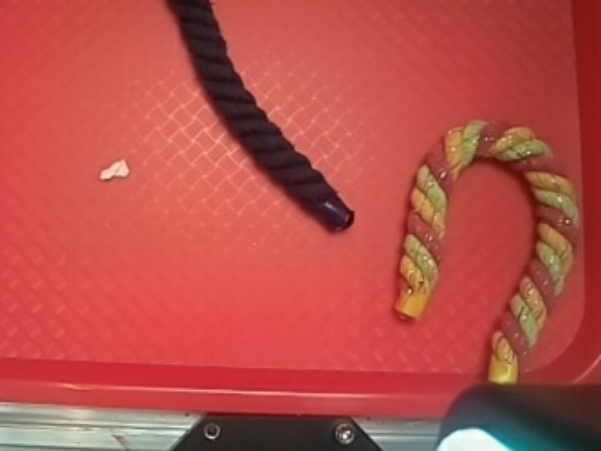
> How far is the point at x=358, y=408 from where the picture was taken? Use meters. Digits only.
0.301
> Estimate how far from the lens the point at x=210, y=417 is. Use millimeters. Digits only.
295
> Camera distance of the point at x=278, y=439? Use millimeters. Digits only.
295
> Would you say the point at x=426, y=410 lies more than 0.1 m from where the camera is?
Yep.
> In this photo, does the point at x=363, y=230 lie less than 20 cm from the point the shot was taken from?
Nope.
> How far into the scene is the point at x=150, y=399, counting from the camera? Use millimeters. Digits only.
288
